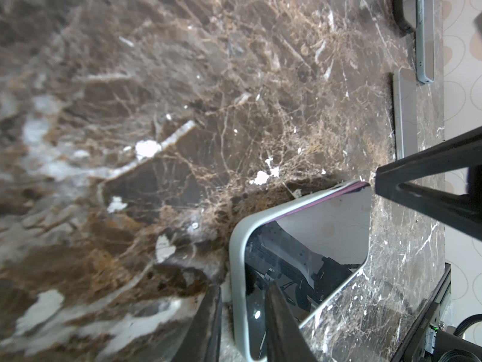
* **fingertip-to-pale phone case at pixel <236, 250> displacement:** 0.1 in to the left / 0.7 in up / 0.4 in forward
